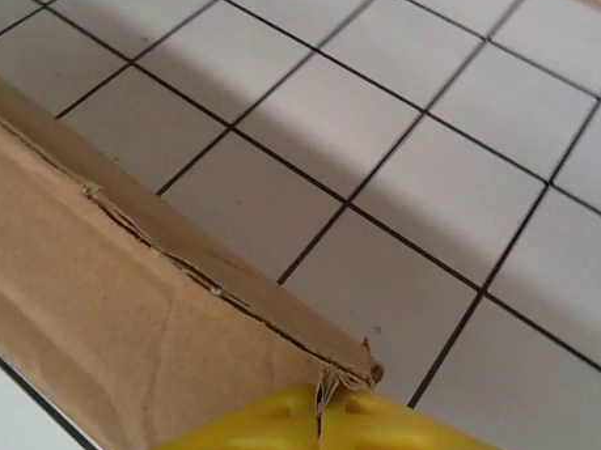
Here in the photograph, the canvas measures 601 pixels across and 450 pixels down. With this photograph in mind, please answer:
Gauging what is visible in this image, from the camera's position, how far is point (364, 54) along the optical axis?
40.3 centimetres

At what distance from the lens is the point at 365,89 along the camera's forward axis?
38.6 cm

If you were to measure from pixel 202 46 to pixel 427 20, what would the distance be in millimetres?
186

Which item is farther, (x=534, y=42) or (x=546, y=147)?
(x=534, y=42)

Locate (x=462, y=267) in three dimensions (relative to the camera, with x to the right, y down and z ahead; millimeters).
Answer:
(100, 26, 318)

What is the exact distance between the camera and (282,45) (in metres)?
0.405

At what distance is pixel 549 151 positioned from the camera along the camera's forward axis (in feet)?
1.193

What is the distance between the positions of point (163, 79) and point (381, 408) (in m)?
0.353

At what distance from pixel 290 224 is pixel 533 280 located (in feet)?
0.506

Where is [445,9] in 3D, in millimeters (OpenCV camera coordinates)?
(123, -182, 432)

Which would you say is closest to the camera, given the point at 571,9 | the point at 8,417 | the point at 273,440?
the point at 273,440

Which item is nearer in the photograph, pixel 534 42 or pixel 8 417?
pixel 8 417

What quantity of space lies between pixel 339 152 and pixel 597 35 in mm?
255

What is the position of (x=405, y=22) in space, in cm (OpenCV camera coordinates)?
(8.6, -16.7, 42.2)

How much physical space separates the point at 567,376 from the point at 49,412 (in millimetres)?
281

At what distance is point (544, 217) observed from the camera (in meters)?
0.337

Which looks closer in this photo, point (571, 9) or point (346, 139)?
point (346, 139)

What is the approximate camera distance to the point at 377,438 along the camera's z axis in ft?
0.230

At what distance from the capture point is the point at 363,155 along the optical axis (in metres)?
0.356

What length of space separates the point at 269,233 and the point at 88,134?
5.80 inches

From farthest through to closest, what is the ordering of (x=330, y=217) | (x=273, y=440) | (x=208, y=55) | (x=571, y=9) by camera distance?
1. (x=571, y=9)
2. (x=208, y=55)
3. (x=330, y=217)
4. (x=273, y=440)

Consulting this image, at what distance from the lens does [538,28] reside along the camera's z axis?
42.6 cm

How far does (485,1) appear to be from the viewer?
0.440 m
